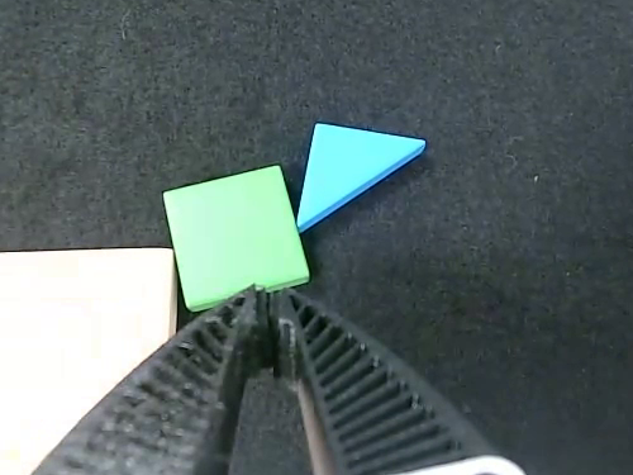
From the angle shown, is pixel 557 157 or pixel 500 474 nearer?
pixel 500 474

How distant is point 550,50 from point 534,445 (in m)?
0.127

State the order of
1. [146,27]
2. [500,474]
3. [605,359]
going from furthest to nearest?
[146,27] → [605,359] → [500,474]

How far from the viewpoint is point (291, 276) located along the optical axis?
162 millimetres

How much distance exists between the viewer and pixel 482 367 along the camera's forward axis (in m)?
0.164

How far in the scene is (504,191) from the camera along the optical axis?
180mm

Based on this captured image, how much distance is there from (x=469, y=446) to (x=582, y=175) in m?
0.125

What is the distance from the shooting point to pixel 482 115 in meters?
0.188

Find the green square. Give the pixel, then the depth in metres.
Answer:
(237, 236), 0.165 metres

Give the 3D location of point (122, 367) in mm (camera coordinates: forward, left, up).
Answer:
(161, 54, -36)

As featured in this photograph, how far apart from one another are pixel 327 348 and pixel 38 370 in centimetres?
9.4

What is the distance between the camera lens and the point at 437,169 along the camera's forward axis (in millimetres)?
182

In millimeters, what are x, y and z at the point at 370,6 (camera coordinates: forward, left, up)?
(199, -19, 80)

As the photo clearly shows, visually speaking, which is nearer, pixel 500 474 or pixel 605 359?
pixel 500 474

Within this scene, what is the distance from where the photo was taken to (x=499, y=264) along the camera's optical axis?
0.568ft

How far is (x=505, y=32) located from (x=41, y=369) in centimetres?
18.1

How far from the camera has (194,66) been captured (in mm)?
191

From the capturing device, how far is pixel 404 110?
0.188m
